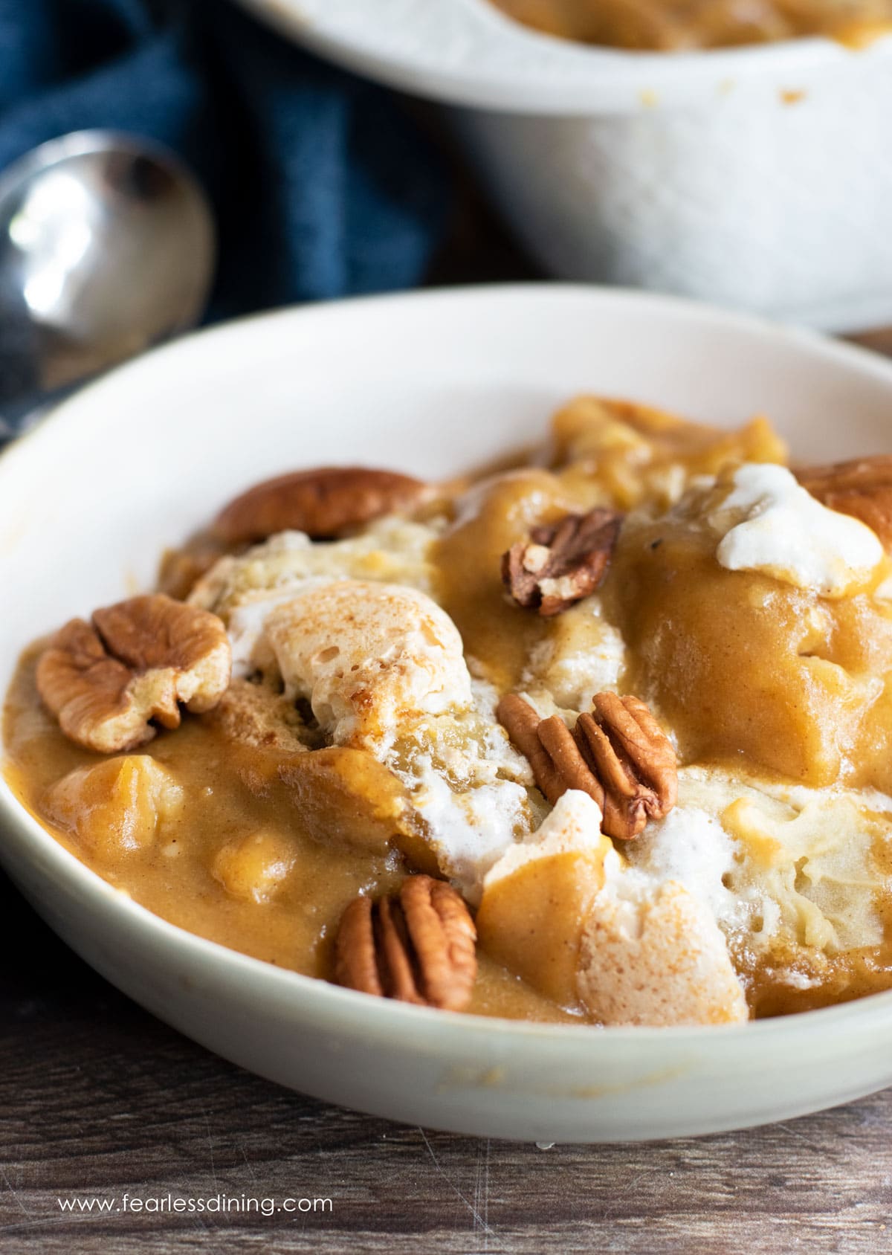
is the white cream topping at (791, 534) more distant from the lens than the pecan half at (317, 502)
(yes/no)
no
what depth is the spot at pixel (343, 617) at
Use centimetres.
~25.1cm
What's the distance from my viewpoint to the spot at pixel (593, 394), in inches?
~12.4in
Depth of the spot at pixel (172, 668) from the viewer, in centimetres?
~25.0cm
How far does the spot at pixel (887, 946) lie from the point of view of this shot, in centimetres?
~23.5cm
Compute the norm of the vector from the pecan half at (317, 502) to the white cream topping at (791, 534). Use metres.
~0.073m
